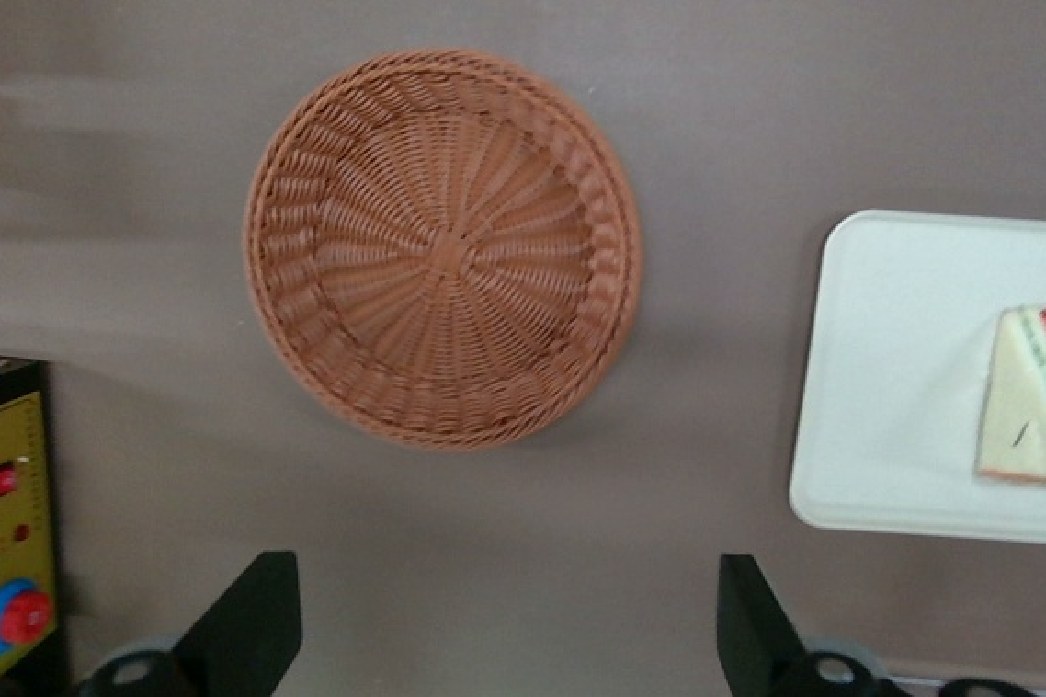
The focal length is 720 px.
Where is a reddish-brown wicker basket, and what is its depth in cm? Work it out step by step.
Pixel: (442, 234)
Edges: (245, 250), (640, 250)
Apparent span = 640 − 245 = 395 px
True span ≈ 29.0 cm
Distance from the camera = focal length × true span ÷ apparent span = 720 × 29.0 ÷ 395 = 52.9 cm
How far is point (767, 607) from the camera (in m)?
0.123
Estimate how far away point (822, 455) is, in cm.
59.7
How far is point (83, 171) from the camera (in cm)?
57.2
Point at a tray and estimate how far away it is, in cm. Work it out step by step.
Pixel: (916, 287)
Edges: (969, 535), (990, 219)
Apparent span = √((990 − 969)² + (535 − 219)²) = 317 px
True span ≈ 26.8 cm
Distance from the camera = focal length × true span ÷ apparent span = 720 × 26.8 ÷ 317 = 60.9 cm
